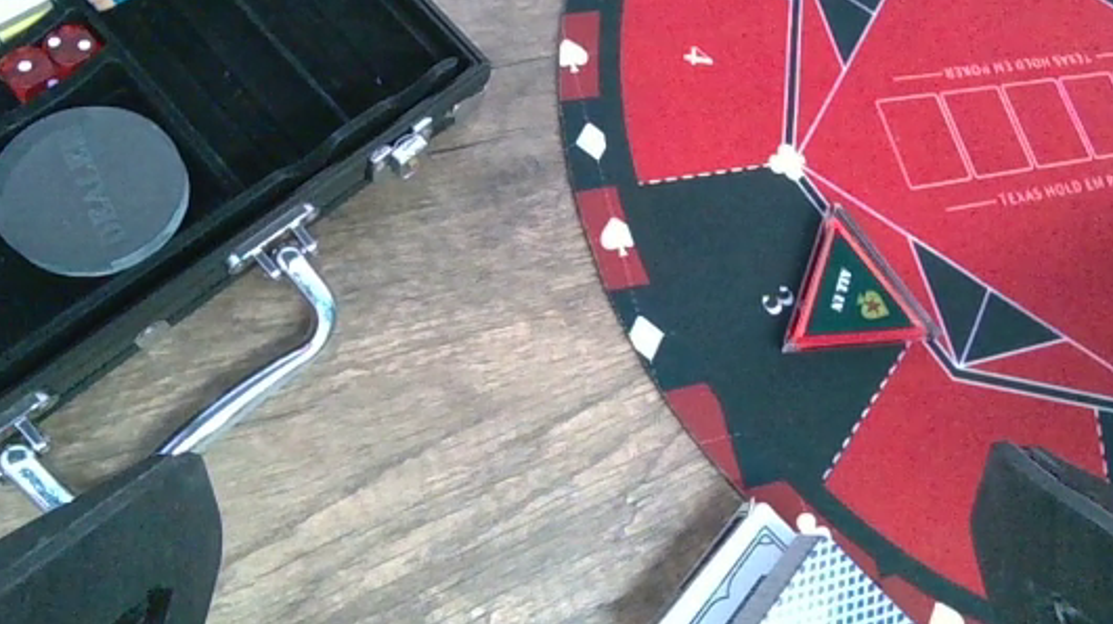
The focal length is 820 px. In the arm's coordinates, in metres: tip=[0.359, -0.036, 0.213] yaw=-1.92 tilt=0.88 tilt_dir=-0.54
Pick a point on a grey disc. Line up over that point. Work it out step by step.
Grey disc: at (91, 187)
Where the gripper would land: (464, 543)
Gap right in the picture ≈ -0.135 m
Gap up in the picture ≈ 0.110 m
Picture right, in the arm's axes = (cos(yaw), sin(yaw)) = (cos(-1.92), sin(-1.92)) = (-0.342, -0.940)
Picture up, in the arm's axes = (-sin(yaw), cos(yaw)) = (0.940, -0.342)
Move = gap right * picture right + gap up * picture up = -0.135 * (-0.342, -0.940) + 0.110 * (0.940, -0.342) = (0.150, 0.089) m
New position = tip + move = (0.359, -0.036) + (0.150, 0.089) = (0.509, 0.053) m
Length of the move = sqrt(0.150^2 + 0.089^2) = 0.174 m
Lined up already (within 0.02 m)? 0.174 >= 0.02, so no
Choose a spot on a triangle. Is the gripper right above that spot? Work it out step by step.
Triangle: at (856, 302)
Where the gripper would land: (464, 543)
Gap right in the picture ≈ 0.154 m
Gap up in the picture ≈ 0.091 m
Picture right, in the arm's axes = (cos(yaw), sin(yaw)) = (cos(-1.92), sin(-1.92)) = (-0.342, -0.940)
Picture up, in the arm's axes = (-sin(yaw), cos(yaw)) = (0.940, -0.342)
Move = gap right * picture right + gap up * picture up = 0.154 * (-0.342, -0.940) + 0.091 * (0.940, -0.342) = (0.033, -0.176) m
New position = tip + move = (0.359, -0.036) + (0.033, -0.176) = (0.392, -0.212) m
Length of the move = sqrt(0.033^2 + (-0.176)^2) = 0.179 m
Lined up (within 0.02 m)? 0.179 >= 0.02, so no
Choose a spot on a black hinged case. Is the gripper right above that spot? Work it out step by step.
Black hinged case: at (292, 61)
Where the gripper would land: (464, 543)
Gap right in the picture ≈ -0.075 m
Gap up in the picture ≈ 0.165 m
Picture right, in the arm's axes = (cos(yaw), sin(yaw)) = (cos(-1.92), sin(-1.92)) = (-0.342, -0.940)
Picture up, in the arm's axes = (-sin(yaw), cos(yaw)) = (0.940, -0.342)
Move = gap right * picture right + gap up * picture up = -0.075 * (-0.342, -0.940) + 0.165 * (0.940, -0.342) = (0.181, 0.014) m
New position = tip + move = (0.359, -0.036) + (0.181, 0.014) = (0.540, -0.022) m
Length of the move = sqrt(0.181^2 + 0.014^2) = 0.182 m
Lined up (within 0.02 m)? 0.182 >= 0.02, so no
